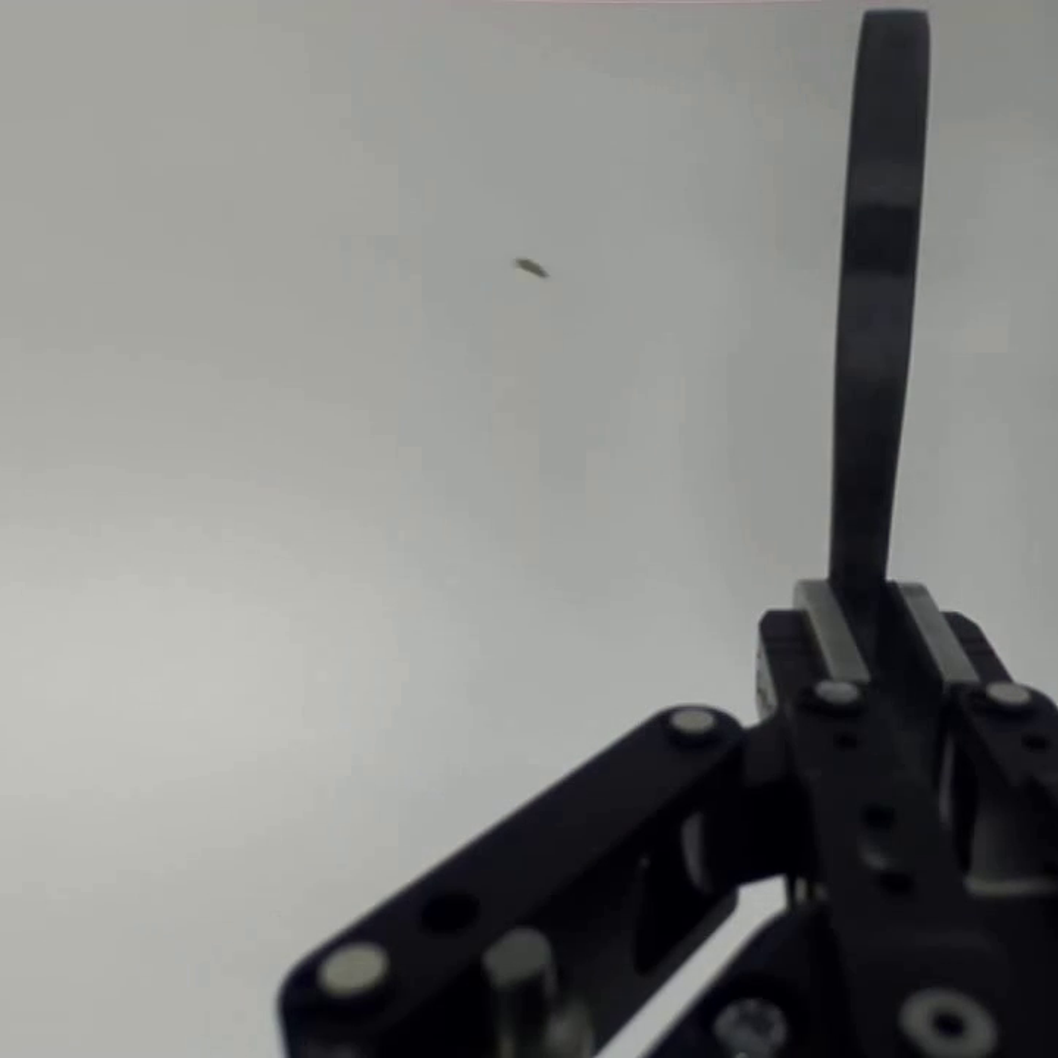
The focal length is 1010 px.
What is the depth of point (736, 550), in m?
0.24
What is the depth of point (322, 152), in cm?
22.7
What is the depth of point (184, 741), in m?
0.29
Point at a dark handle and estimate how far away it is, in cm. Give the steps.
Position in the image: (880, 296)
Edges: (838, 311), (912, 316)
Size in pixels = √((912 − 838)² + (316 − 311)²) = 74 px
True size ≈ 1.1 cm
Depth = focal length × true size ÷ size in pixels = 1010 × 1.1 ÷ 74 = 15.0 cm
